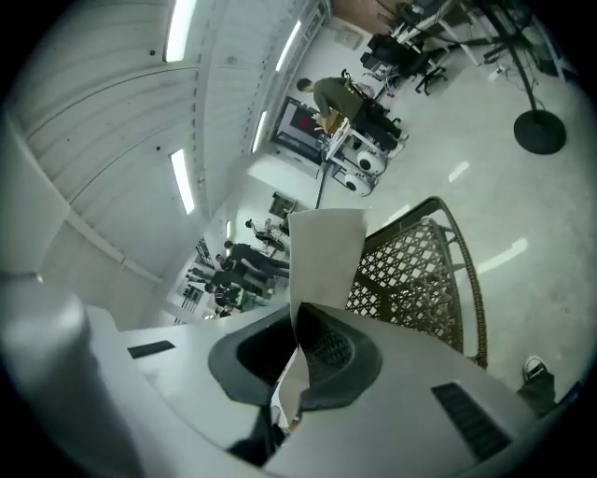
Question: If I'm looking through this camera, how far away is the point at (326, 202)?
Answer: 3.76 m

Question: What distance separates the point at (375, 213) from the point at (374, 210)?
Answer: 0.06 m

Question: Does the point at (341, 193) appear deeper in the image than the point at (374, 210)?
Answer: yes

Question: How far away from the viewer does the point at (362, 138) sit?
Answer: 1.69 m

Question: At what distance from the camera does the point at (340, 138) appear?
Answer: 1.74 m

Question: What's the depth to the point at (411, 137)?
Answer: 1.39 m

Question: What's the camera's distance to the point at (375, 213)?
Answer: 1.69 m

